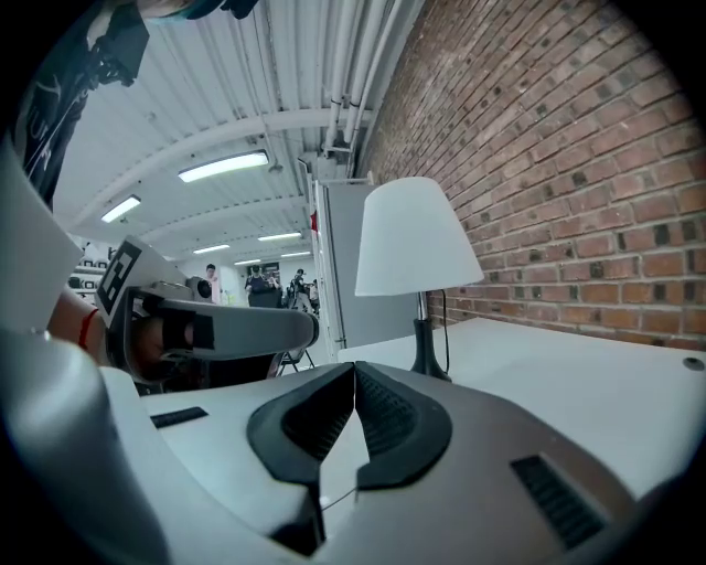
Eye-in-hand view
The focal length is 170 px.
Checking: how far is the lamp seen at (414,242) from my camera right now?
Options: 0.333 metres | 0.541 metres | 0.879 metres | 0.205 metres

0.205 metres

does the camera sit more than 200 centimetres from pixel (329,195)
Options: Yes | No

No

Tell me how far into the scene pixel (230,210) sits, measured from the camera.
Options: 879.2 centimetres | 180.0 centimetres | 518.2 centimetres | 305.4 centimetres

305.4 centimetres

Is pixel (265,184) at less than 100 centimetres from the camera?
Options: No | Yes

No

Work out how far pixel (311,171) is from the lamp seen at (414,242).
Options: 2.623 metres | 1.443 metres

2.623 metres

